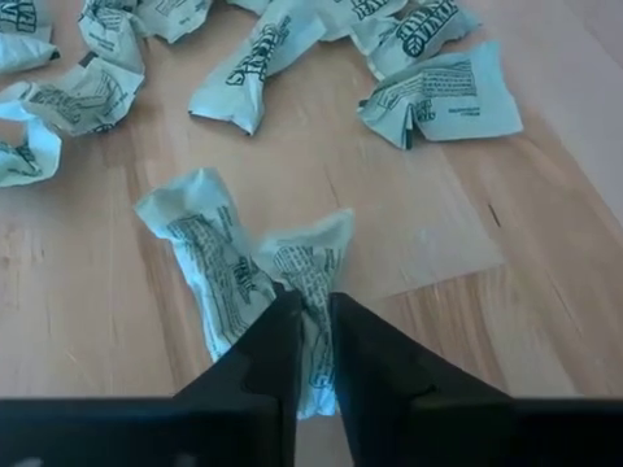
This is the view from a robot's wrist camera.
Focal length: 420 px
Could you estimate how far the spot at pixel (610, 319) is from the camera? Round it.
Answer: 13 cm
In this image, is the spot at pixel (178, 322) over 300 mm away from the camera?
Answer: No
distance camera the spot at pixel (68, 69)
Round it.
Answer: 14 cm
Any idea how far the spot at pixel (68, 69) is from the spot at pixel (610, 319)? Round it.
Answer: 19 cm
